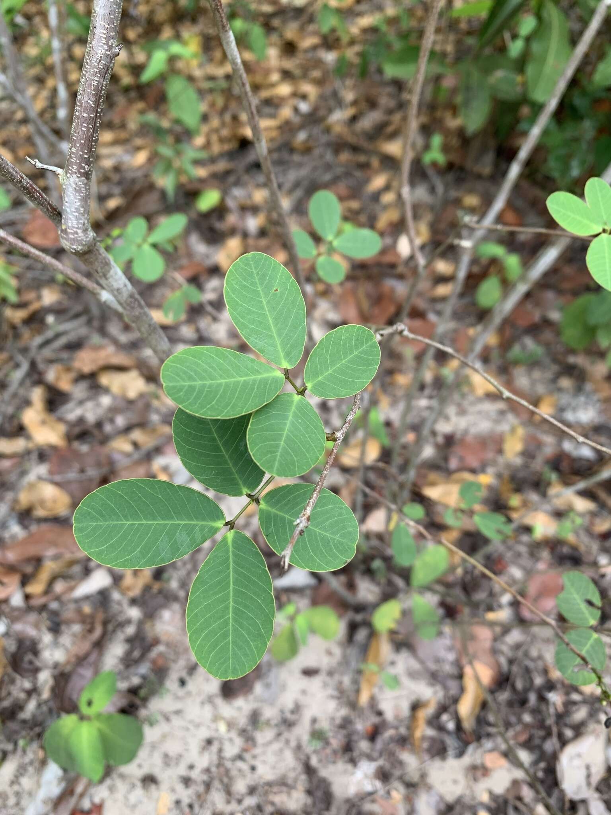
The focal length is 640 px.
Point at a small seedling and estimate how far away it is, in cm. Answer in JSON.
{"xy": [94, 733], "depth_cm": 37.2}
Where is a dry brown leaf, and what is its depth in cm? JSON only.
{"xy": [373, 658], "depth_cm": 45.5}
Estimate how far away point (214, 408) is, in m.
0.209
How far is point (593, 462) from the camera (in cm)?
54.7
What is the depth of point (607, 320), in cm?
52.8
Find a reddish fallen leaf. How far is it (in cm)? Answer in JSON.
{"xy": [541, 594], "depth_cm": 46.7}
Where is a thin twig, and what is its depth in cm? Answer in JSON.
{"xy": [319, 484], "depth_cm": 20.6}
